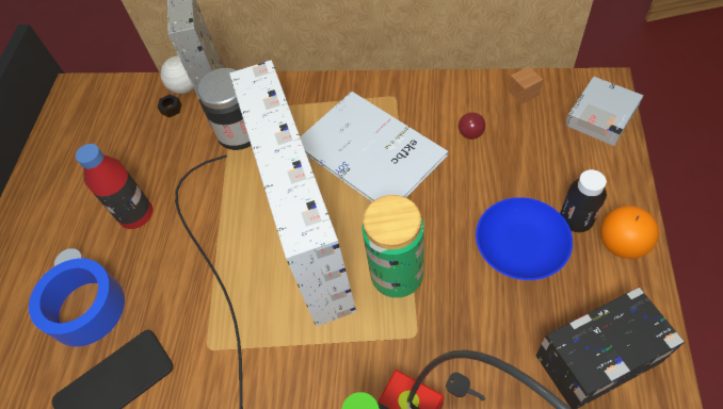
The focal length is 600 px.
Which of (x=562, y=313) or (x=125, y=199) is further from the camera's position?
(x=125, y=199)

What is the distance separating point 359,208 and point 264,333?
0.713 ft

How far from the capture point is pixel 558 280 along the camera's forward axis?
76.0cm

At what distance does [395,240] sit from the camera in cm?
64.2

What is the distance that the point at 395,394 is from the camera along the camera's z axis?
0.659 meters

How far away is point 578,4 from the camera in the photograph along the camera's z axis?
1211 millimetres

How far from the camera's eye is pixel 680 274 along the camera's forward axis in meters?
1.410

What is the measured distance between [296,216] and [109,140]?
495 mm

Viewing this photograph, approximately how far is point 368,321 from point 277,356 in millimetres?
121

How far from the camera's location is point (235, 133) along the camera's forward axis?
0.876m

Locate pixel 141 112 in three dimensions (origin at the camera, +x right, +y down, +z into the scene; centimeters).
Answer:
(-36.5, -15.3, 97.9)

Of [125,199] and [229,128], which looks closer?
[125,199]

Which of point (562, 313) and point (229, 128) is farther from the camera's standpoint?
point (229, 128)

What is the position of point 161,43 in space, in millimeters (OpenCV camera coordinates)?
(-471, -380, 1390)

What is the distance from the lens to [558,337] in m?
0.647

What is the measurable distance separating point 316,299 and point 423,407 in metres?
0.168

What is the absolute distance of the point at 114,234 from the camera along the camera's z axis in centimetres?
85.6
